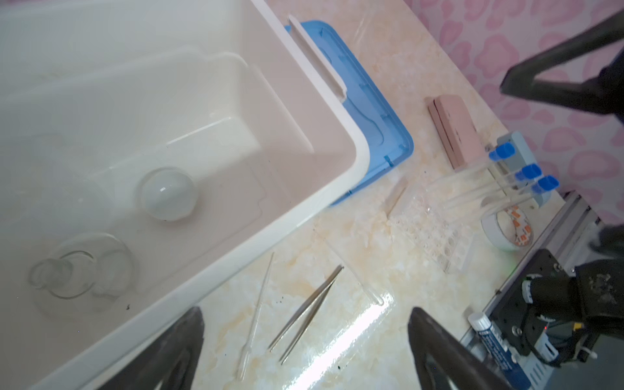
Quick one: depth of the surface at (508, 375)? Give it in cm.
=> Approx. 31.3 centimeters
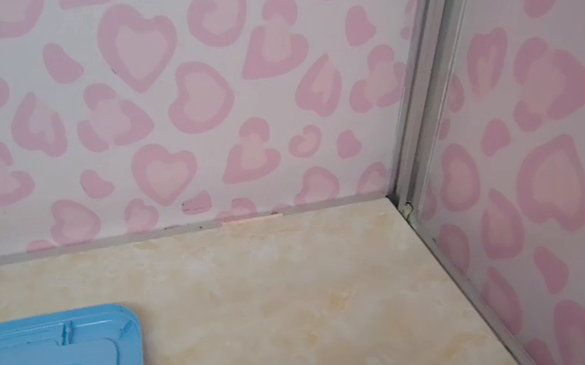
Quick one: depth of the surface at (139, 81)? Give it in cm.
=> Approx. 43.3 centimeters
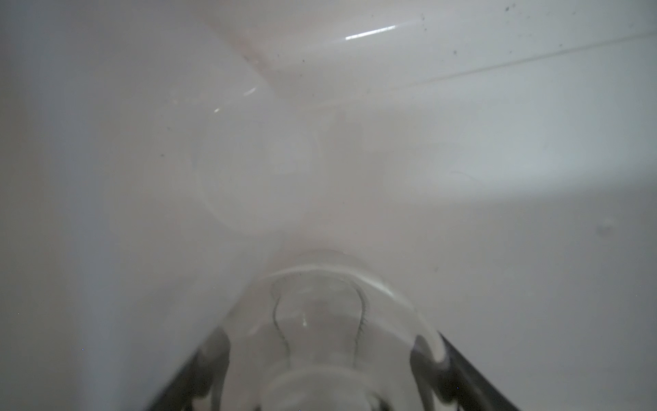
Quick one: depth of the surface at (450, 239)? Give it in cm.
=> Approx. 10.4 centimeters
